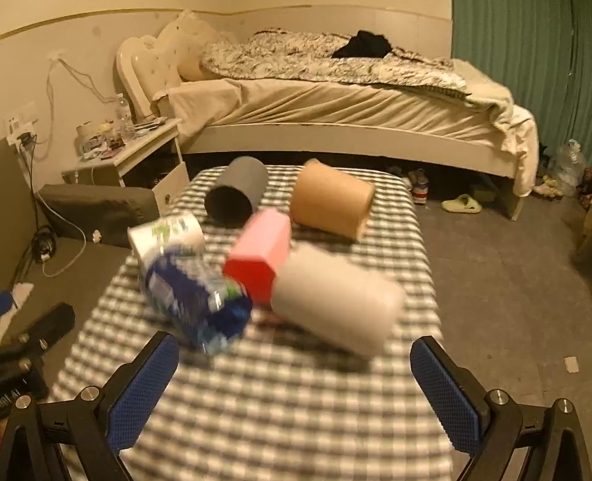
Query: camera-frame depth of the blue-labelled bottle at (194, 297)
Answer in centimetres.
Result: 20.8 cm
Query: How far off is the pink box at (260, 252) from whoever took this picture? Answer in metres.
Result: 0.254 m
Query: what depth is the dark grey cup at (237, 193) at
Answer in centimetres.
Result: 36.4 cm
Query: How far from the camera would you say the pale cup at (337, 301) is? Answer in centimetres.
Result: 20.8 cm
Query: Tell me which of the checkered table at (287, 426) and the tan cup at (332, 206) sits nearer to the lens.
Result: the checkered table
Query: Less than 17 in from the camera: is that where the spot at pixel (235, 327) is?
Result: yes
